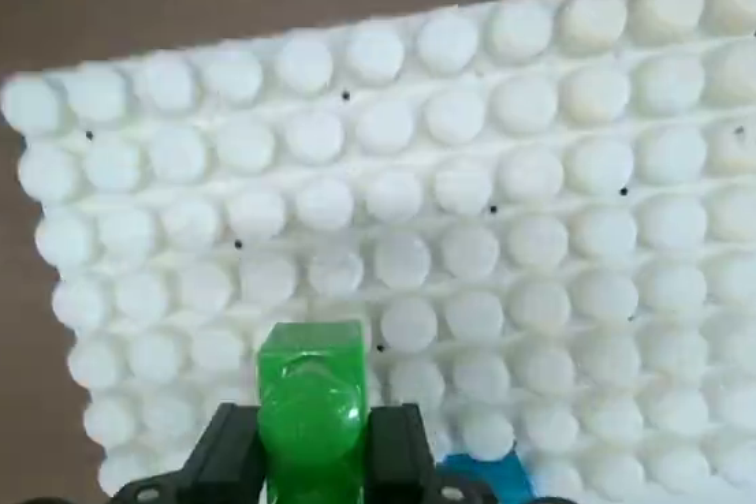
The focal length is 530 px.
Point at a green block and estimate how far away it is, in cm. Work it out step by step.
Position in the image: (323, 410)
Edge pixels: (268, 453), (361, 450)
Apparent size = sqrt((361 - 268)^2 + (453 - 450)^2) = 93 px
True size: about 2.2 cm
Depth = focal length * true size / apparent size = 530 * 2.2 / 93 = 12.5 cm
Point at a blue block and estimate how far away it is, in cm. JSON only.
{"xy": [505, 476], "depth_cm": 25.5}
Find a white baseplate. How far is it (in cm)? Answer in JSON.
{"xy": [529, 185], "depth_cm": 23.8}
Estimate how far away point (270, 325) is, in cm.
25.7
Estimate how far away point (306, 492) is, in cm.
12.5
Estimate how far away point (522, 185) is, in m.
0.24
